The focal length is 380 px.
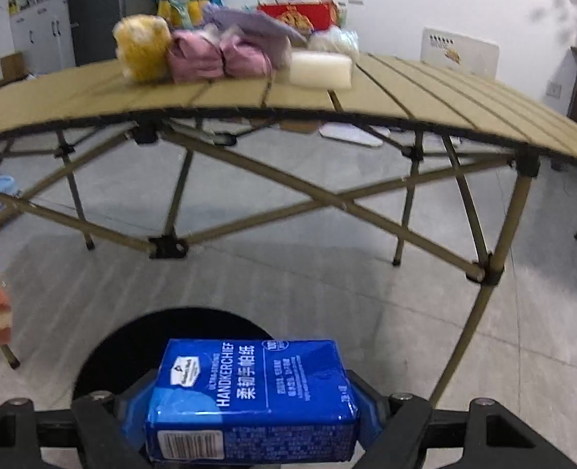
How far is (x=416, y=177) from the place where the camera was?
38.1 centimetres

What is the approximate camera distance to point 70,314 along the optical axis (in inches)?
29.39

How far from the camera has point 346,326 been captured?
76.4cm

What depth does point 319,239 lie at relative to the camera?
102.7 centimetres

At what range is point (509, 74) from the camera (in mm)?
1735

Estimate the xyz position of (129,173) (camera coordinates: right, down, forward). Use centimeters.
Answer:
(-62.1, -25.9, 140.3)

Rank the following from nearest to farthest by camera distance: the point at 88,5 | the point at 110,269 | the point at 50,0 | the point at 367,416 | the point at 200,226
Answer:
the point at 367,416 < the point at 110,269 < the point at 200,226 < the point at 88,5 < the point at 50,0

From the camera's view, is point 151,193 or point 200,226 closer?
point 200,226

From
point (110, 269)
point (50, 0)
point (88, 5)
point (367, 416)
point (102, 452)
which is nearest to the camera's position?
point (102, 452)

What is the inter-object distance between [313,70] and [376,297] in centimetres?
60.6

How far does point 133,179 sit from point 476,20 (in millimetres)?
1934

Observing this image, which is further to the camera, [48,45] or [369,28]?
[48,45]

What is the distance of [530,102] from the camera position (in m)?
0.506

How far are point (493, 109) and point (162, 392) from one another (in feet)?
1.414

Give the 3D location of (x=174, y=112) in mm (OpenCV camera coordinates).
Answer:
(-90, -101, 287)

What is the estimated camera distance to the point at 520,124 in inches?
13.09

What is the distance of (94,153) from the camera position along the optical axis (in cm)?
37.8

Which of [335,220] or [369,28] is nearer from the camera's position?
[335,220]

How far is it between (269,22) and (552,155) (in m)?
0.312

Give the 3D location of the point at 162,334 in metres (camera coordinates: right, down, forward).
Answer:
(-0.144, 0.112, 0.406)

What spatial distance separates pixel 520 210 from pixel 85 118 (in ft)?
1.482

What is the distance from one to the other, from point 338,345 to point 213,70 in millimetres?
553

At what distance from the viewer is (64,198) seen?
123.8cm
